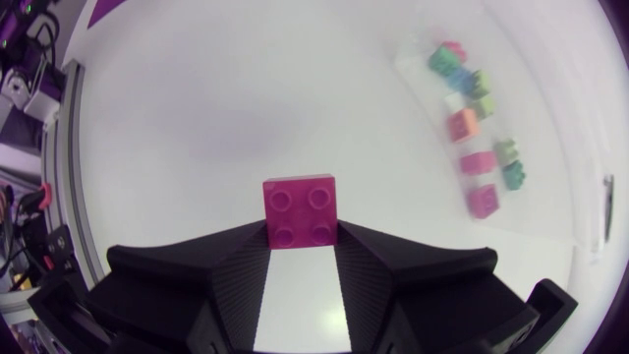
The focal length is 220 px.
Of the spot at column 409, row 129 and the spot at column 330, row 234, the spot at column 330, row 234 is higher.
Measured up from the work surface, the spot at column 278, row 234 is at 10.8 centimetres.
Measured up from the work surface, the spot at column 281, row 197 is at 11.1 centimetres.
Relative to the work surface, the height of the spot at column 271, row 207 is 11.1 centimetres.
